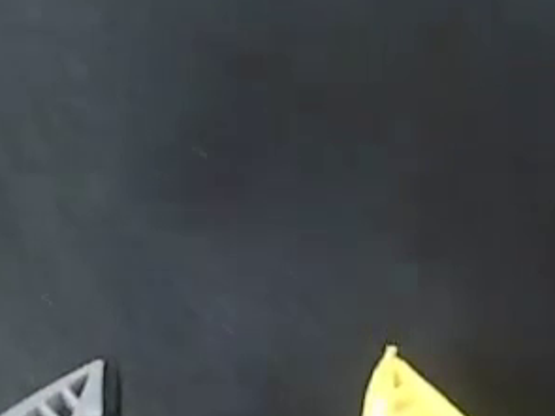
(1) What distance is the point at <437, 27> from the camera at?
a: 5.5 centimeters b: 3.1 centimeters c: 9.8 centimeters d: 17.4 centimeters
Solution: d
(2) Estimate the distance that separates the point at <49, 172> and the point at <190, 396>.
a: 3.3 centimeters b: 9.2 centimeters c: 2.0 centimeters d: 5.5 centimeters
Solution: d
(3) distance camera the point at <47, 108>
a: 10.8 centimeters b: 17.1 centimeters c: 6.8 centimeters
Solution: b
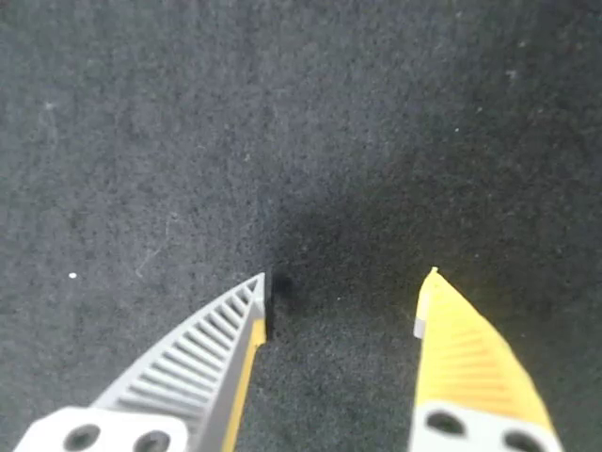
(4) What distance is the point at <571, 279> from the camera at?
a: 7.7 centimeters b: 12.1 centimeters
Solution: b
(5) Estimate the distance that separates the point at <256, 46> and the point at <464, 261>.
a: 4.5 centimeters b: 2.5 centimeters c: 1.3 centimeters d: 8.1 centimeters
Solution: d
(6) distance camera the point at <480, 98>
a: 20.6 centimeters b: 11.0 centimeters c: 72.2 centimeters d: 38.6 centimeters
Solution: b
